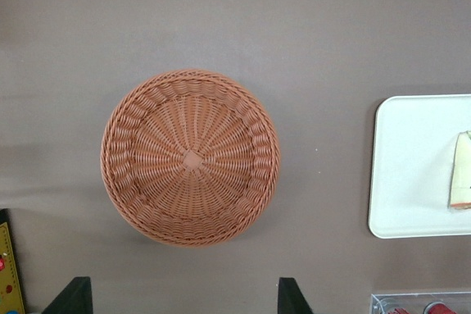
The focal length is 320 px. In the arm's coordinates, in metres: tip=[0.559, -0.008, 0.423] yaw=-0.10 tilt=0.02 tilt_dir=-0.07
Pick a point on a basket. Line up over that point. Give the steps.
Basket: at (191, 149)
Spot straight below the gripper: (198, 172)
Offset right in the image: about -0.011 m
Offset up in the image: about 0.040 m
Image right, in the arm's axes = (cos(yaw), sin(yaw)) = (cos(-0.10), sin(-0.10)) = (0.995, -0.100)
Image up, in the arm's axes = (-sin(yaw), cos(yaw)) = (0.100, 0.995)
Move = offset right * image right + offset up * image up = -0.011 * (0.995, -0.100) + 0.040 * (0.100, 0.995) = (-0.007, 0.041) m
Goal = tip + move = (0.559, -0.008) + (-0.007, 0.041) = (0.552, 0.033) m
Distance to move = sqrt((-0.007)^2 + 0.041^2) = 0.042 m
Lined up before moving (within 0.02 m)? 0.042 >= 0.02, so no
